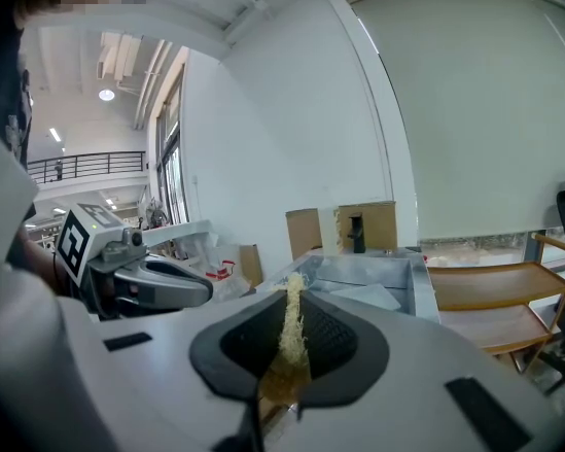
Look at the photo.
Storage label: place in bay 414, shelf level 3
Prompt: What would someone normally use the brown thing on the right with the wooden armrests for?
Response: Sitting on.

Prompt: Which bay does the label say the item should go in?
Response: It should go in bay 414.

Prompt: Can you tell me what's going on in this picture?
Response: A gripper's dark fingers are around a pale, rough-textured item above a light tabletop, with a metallic bin, cardboard boxes, another handheld device with a black-and-white marker and a wooden-armed chair in a tall white room.

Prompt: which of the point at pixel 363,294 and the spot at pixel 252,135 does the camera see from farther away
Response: Between the point at pixel 363,294 and the spot at pixel 252,135, the object deeper in the scene is the spot at pixel 252,135.

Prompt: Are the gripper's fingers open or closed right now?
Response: They look closed around a pale, rough-textured item.

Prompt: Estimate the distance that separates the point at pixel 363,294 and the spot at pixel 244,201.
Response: As the crow flies, the point at pixel 363,294 to the spot at pixel 244,201 is 41.0 in.

